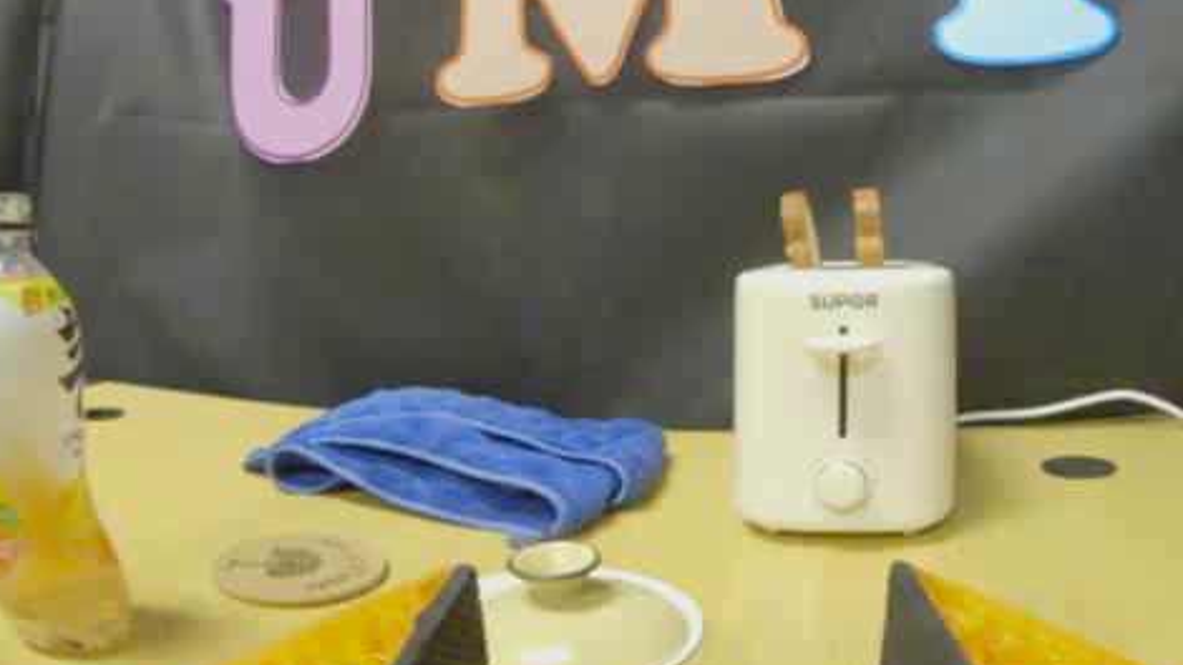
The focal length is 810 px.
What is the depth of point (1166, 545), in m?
0.390
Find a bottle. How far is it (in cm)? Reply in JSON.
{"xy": [23, 439], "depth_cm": 22.6}
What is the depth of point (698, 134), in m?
0.809
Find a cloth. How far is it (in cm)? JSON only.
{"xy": [464, 459], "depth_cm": 50.0}
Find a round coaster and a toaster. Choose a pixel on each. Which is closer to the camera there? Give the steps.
Round coaster: pixel (300, 568), depth ~ 36.8 cm
Toaster: pixel (844, 394), depth ~ 45.2 cm
Comparison: 36.8 < 45.2
Closer to the camera: round coaster
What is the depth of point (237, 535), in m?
0.416
